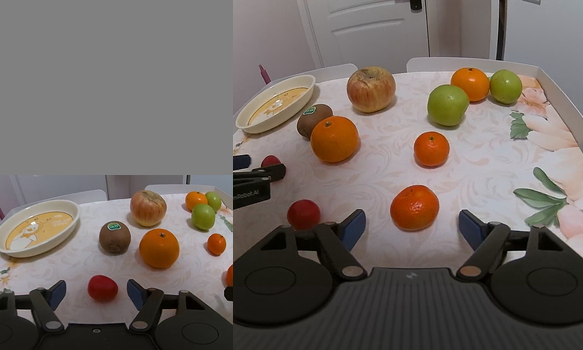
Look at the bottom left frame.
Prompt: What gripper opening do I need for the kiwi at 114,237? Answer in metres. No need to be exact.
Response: 0.05

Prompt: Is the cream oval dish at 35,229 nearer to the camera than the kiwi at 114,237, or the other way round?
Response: kiwi

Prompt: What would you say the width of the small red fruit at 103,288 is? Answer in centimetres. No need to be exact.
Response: 4

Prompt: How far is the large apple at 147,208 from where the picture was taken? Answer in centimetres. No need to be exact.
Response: 23

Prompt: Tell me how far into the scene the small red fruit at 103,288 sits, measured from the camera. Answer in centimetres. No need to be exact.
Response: 16

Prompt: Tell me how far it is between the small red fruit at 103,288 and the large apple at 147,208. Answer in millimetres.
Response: 156

